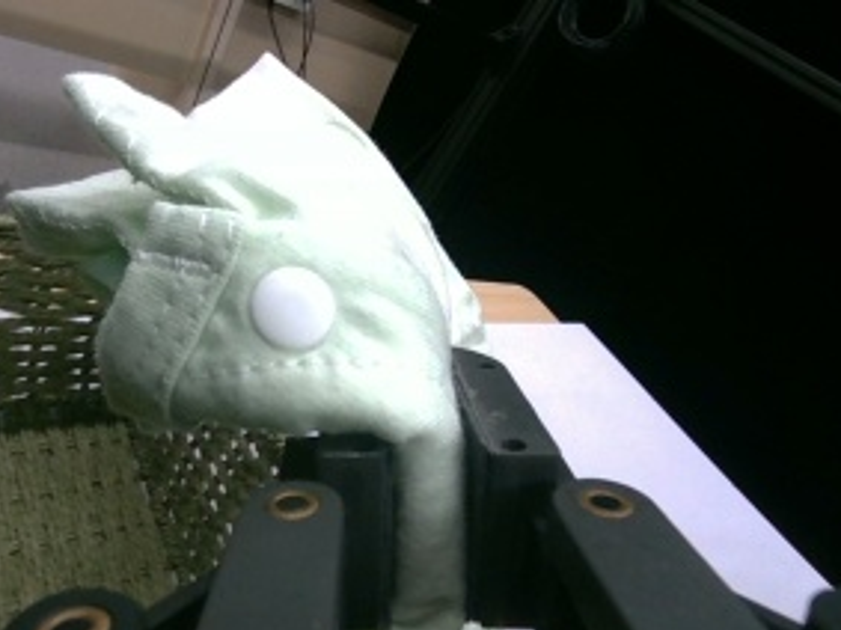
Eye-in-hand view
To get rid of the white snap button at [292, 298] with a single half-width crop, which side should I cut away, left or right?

left

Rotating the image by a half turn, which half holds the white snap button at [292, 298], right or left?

right

